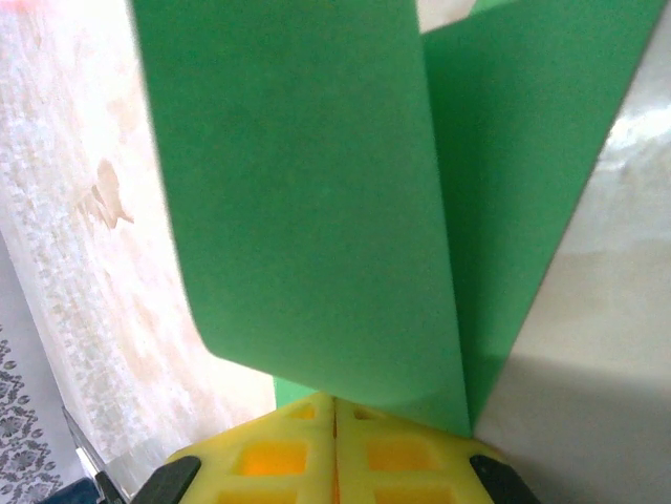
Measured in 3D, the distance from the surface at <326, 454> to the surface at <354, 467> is 6 mm.
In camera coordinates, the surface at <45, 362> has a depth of 629 mm.
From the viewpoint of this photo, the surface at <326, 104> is 48 mm away.
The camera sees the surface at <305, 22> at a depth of 45 mm.
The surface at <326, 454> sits 65 mm from the camera.
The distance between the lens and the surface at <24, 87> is 220 mm.
